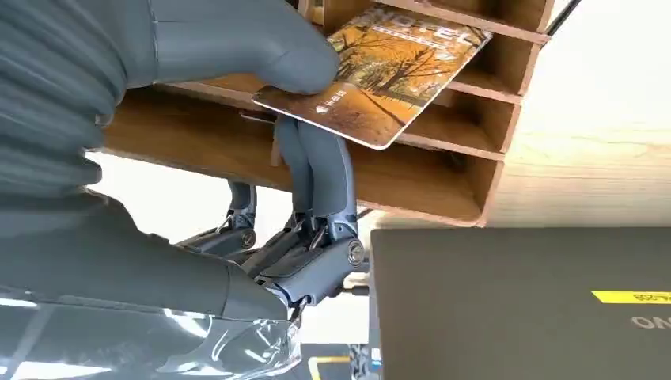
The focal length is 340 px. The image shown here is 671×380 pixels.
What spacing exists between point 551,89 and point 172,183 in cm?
33.0

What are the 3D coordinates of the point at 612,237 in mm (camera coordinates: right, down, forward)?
(249, 40, 306)

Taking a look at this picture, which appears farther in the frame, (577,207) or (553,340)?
(577,207)

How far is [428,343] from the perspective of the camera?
0.639ft

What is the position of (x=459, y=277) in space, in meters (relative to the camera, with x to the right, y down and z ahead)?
(0.092, 0.064, 0.256)

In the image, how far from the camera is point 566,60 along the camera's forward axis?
0.771 feet

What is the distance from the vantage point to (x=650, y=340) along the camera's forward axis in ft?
0.631

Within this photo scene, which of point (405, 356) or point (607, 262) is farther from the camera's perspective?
point (607, 262)

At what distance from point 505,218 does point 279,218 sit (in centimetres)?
22.0

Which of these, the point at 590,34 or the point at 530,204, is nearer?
the point at 590,34

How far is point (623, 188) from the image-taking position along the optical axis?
297 mm

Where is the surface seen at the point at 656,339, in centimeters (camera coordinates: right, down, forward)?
(18.2, 8.3, 19.3)

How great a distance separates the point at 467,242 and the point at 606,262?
10.4 centimetres

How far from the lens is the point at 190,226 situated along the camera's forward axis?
14.27 inches

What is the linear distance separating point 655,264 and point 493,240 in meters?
0.116

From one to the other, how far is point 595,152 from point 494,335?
0.605ft

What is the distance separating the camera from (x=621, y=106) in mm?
253

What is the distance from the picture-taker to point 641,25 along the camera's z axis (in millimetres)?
220

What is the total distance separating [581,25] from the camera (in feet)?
0.726

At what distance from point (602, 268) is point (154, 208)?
0.402 meters

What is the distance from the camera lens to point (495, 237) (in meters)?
0.316
